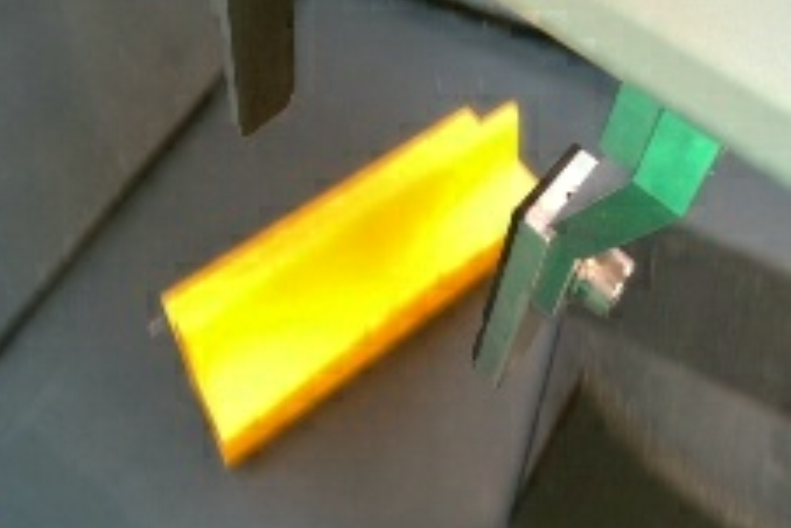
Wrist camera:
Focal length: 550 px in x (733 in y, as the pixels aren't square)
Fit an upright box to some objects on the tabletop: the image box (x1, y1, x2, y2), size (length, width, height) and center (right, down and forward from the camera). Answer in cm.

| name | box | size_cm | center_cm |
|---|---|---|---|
| yellow plastic block | [164, 105, 536, 465] | [14.7, 4.8, 5.0] | [-1.2, 1.0, 22.0] |

